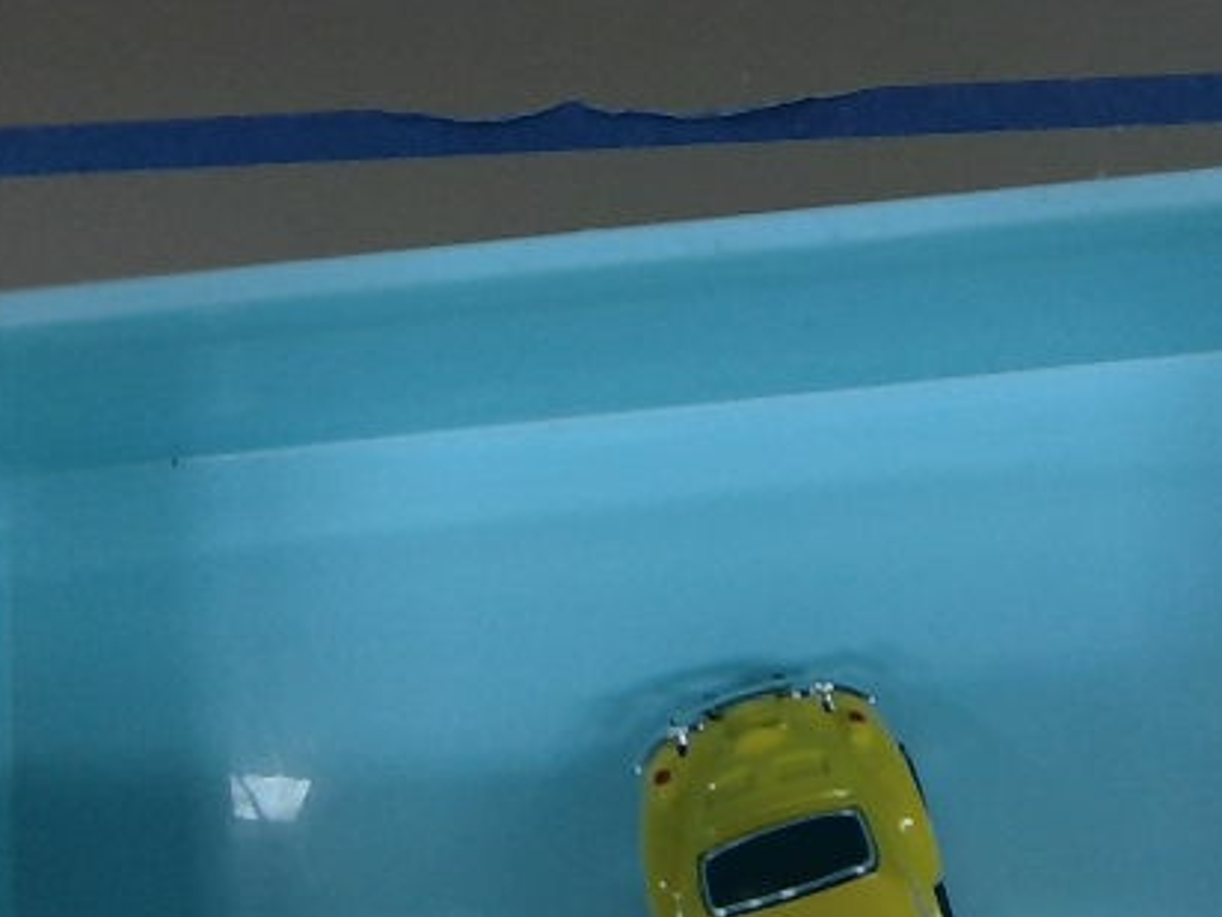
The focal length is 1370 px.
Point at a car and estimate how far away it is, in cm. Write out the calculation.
Pixel: (793, 850)
Endpoints: (642, 835), (935, 835)
Size in pixels = 935 - 642 = 293 px
Physical size ≈ 4.6 cm
Depth = focal length * physical size / size in pixels = 1370 * 4.6 / 293 = 21.5 cm
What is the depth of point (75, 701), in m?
0.241
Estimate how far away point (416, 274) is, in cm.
14.4
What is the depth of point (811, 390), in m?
0.247
